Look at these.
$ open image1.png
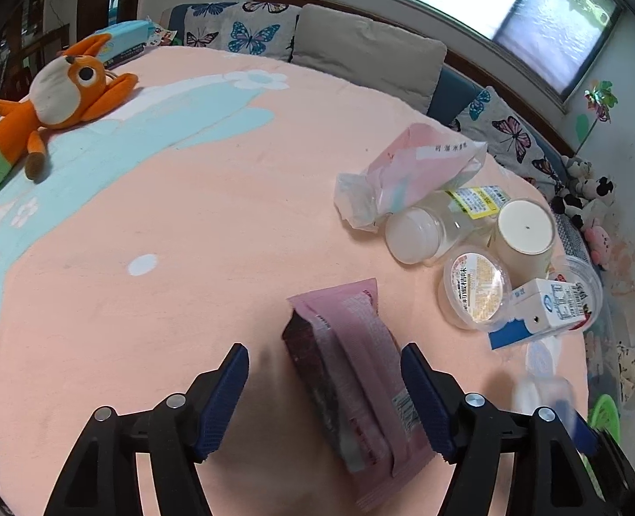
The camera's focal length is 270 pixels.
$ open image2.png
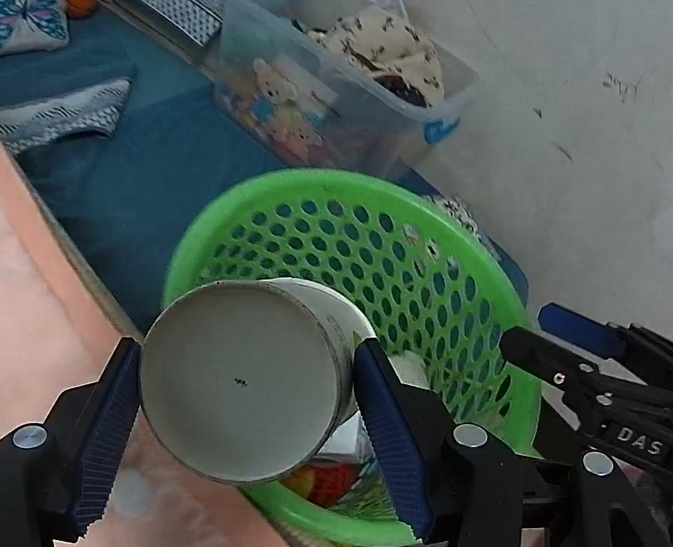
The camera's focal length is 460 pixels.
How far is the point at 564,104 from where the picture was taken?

about 29.0in

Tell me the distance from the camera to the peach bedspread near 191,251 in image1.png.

about 6.6in

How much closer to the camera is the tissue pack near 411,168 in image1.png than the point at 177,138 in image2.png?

23.3in

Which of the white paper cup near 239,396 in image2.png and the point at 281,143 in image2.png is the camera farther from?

the point at 281,143 in image2.png

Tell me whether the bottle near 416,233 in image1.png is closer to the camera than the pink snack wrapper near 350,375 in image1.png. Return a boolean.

false

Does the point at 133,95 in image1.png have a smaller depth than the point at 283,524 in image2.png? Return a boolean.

false

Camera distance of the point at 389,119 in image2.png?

about 25.3in

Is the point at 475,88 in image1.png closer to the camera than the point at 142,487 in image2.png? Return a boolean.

false

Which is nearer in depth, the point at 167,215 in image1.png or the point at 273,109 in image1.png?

the point at 167,215 in image1.png

